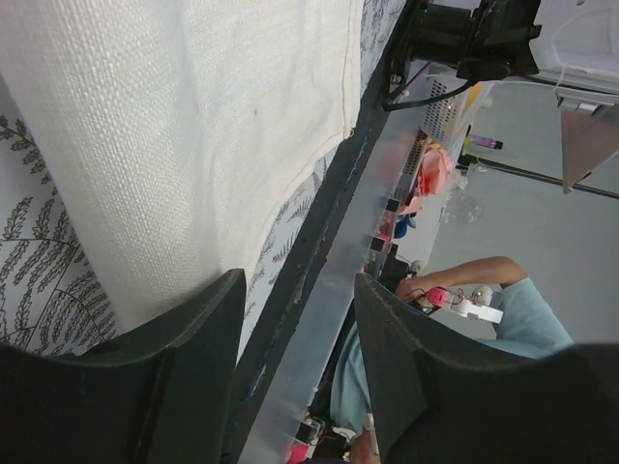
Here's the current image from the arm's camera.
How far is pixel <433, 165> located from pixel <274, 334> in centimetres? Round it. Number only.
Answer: 95
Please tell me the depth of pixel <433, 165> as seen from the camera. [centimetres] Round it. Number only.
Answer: 114
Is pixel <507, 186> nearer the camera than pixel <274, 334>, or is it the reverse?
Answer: pixel <274, 334>
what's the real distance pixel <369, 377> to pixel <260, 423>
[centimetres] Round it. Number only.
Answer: 33
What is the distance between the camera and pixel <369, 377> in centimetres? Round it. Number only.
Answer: 12
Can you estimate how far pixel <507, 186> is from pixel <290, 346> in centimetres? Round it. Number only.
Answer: 288
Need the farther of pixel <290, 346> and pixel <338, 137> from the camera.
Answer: pixel <290, 346>
